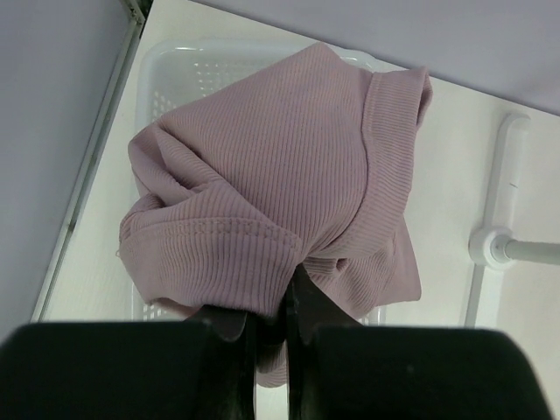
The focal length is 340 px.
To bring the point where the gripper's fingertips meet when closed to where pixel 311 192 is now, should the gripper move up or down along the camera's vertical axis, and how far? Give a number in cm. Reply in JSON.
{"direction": "up", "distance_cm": 2.6}

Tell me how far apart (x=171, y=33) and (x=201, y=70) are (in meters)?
0.128

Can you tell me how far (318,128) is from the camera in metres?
0.121

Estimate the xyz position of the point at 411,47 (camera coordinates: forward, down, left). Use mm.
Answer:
(433, -212, -167)

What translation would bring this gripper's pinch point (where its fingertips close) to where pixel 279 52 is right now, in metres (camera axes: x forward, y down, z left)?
(0.214, -0.191, 0.000)

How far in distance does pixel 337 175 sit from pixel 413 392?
0.308 ft

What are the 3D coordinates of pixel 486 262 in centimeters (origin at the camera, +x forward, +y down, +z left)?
(44.6, 6.6, -27.2)

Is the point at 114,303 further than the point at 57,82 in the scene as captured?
Yes

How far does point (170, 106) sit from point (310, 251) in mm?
327

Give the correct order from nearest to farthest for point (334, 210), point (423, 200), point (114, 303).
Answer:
point (334, 210) → point (114, 303) → point (423, 200)

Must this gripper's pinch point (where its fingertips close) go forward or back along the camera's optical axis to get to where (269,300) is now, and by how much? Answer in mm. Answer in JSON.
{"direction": "back", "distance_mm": 61}

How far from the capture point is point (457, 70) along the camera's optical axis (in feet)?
1.483

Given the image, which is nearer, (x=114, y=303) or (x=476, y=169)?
(x=114, y=303)

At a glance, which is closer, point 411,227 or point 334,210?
point 334,210

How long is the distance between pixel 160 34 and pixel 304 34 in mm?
196

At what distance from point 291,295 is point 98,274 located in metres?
0.423

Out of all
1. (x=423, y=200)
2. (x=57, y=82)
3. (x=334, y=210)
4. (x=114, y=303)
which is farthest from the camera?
(x=423, y=200)

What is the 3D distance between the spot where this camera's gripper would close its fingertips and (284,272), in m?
0.059

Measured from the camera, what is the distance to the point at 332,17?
0.418 m

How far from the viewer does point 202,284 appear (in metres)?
0.089

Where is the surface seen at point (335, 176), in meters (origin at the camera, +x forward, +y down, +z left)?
(0.119, -0.013, -0.019)

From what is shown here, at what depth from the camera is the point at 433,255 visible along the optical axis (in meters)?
0.464

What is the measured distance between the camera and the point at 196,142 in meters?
0.121

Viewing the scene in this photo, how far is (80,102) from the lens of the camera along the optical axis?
43.5 cm

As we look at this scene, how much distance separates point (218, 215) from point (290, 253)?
2.2 cm

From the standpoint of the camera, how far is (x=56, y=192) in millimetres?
436

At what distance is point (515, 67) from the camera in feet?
1.362
